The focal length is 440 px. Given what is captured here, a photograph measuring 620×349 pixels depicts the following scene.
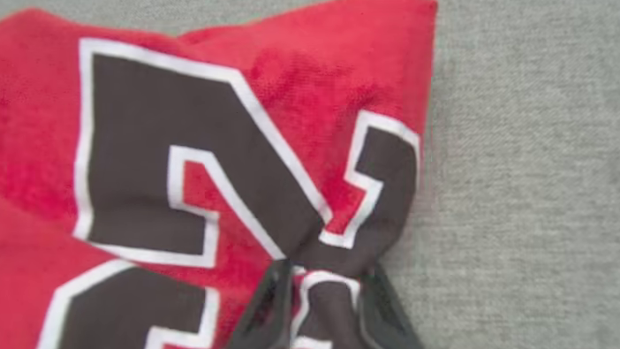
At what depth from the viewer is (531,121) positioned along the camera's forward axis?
0.105 meters

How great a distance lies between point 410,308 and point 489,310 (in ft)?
0.051

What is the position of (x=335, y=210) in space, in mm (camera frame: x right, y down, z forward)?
(5, 8, 93)

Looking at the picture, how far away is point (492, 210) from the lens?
0.313 feet

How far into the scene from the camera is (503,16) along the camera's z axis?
12.6cm

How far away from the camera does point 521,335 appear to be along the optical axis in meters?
0.081

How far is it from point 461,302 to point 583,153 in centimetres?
4.5

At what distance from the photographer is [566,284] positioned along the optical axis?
0.084 meters

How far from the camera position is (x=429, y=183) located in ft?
0.337

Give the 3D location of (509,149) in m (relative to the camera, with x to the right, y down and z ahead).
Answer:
(0.047, -0.006, 0.102)

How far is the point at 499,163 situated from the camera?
0.332 ft

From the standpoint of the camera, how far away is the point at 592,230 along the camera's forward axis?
88mm

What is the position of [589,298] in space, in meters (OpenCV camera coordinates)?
(0.054, 0.024, 0.082)

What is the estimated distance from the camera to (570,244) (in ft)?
0.287

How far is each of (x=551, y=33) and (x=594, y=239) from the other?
0.061 meters

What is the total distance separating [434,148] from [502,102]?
22 mm

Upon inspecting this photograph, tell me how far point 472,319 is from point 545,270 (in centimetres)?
1.8
